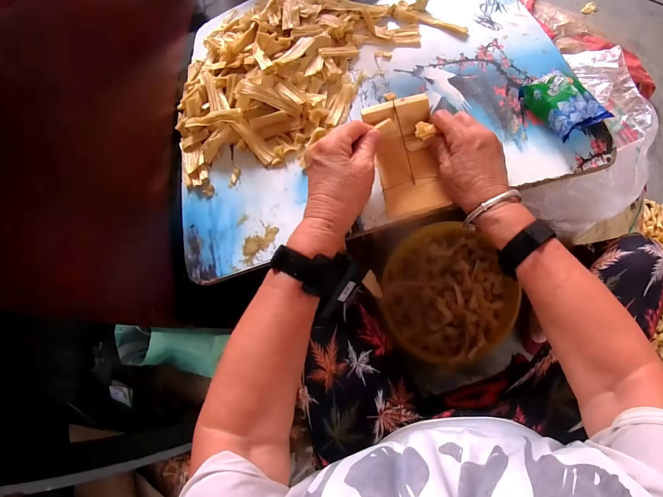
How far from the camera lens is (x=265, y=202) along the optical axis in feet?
1.440

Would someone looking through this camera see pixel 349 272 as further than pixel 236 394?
Yes

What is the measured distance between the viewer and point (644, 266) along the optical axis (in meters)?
0.300

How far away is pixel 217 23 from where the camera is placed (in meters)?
0.581

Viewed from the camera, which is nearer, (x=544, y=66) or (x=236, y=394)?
(x=236, y=394)

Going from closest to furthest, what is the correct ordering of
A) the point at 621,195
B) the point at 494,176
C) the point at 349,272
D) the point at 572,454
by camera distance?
the point at 572,454 → the point at 494,176 → the point at 349,272 → the point at 621,195

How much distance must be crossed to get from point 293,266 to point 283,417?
0.136 m

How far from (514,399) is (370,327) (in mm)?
231

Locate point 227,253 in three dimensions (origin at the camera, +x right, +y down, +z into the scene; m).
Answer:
(-0.136, 0.004, 0.440)

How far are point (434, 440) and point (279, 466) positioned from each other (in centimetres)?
15.0

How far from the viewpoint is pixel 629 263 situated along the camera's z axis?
0.318 metres

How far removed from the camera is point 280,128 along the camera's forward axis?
0.442 metres

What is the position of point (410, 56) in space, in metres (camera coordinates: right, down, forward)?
(0.100, -0.276, 0.434)

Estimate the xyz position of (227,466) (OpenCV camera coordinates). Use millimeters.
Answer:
(-88, 161, 220)

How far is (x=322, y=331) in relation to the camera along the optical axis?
0.442 meters

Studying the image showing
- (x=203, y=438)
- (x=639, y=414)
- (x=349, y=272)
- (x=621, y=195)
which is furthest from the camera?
(x=621, y=195)

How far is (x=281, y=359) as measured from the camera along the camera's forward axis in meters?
0.285

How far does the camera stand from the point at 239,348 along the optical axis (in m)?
0.279

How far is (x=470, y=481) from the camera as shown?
0.727 feet

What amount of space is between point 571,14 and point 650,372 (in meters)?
1.039

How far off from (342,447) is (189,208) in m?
0.391

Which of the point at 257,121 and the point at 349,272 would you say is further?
the point at 257,121

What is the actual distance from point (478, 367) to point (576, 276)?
53.1 cm
